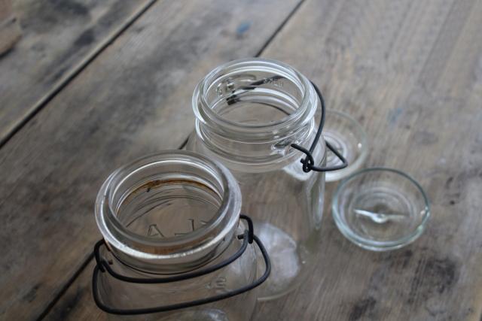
the clear glass jar at (267,158) distance from lens (inches):
20.5
the round glass lid at (380,209) or the wire loop at (187,276) in front:
wire loop
depth of the spot at pixel (457,86) (inches):
28.6
distance between the round glass lid at (380,209) and the wire loop at (187,276) (inches):
9.3
measured depth of the jar rim at (169,243) (inches):
17.6
the spot at pixel (287,266) distance from lens (inches):
23.7
point-to-point distance the clear glass jar at (267,158)–the jar rim at (169,243) (inches):
4.0
